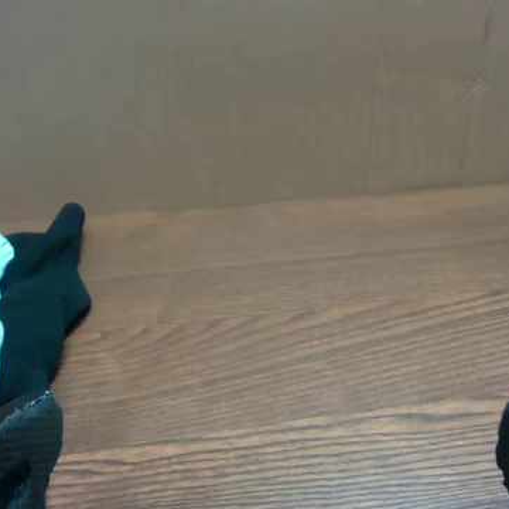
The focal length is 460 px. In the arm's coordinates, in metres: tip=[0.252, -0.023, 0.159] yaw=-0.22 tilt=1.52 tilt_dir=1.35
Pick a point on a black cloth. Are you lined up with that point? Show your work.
Black cloth: pixel (44, 303)
Spot straight below the gripper: below the picture
Error right in the picture ≈ -0.193 m
Error up in the picture ≈ 0.237 m
Picture right, in the arm's axes = (cos(yaw), sin(yaw)) = (cos(-0.22), sin(-0.22)) = (0.976, -0.218)
Picture up, in the arm's axes = (-sin(yaw), cos(yaw)) = (0.218, 0.976)
Move = error right · picture right + error up · picture up = -0.193 · (0.976, -0.218) + 0.237 · (0.218, 0.976) = (-0.137, 0.273) m
New position = tip + move = (0.252, -0.023) + (-0.137, 0.273) = (0.115, 0.250) m
Length of the move = √((-0.137)² + 0.273²) = 0.305 m
Lined up (within 0.02 m)? 0.305 ≥ 0.02, so no
